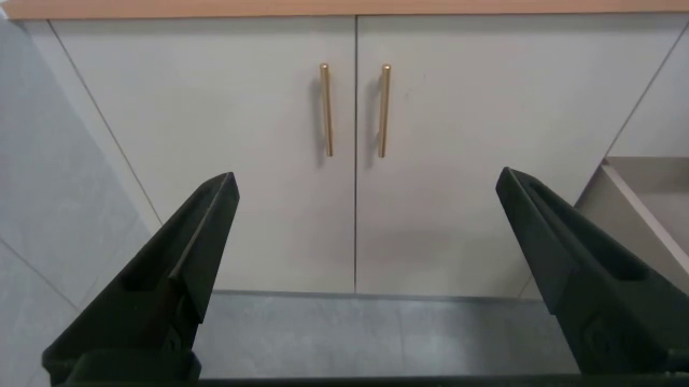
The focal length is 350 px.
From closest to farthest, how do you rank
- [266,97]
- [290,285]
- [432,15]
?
[432,15] < [266,97] < [290,285]

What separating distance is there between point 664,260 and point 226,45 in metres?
0.62

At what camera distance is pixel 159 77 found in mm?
478

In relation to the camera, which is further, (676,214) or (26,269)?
(676,214)

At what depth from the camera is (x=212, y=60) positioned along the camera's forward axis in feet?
1.50

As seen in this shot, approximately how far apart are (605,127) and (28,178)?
2.637ft

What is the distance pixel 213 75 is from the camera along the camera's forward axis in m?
0.47

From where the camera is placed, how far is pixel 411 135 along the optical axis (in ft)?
1.71

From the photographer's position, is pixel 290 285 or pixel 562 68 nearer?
pixel 562 68

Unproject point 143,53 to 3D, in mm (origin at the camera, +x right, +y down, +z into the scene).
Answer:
(-264, -195, 454)

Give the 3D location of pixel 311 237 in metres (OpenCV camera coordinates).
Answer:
(-0.063, 0.075, 0.702)

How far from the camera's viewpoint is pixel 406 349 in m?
0.85

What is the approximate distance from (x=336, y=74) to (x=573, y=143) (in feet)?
1.20

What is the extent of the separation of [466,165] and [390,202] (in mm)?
146

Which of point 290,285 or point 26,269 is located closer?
point 26,269

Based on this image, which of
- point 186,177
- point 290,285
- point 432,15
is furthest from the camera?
point 290,285

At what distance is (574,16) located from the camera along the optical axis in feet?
1.29

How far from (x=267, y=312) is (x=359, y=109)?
25.85 inches

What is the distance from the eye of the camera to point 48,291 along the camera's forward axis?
495mm

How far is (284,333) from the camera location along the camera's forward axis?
893 millimetres

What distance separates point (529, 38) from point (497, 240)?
1.279 ft

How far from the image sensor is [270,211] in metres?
0.65

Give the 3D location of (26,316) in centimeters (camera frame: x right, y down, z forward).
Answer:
(-42.8, 15.8, 46.3)
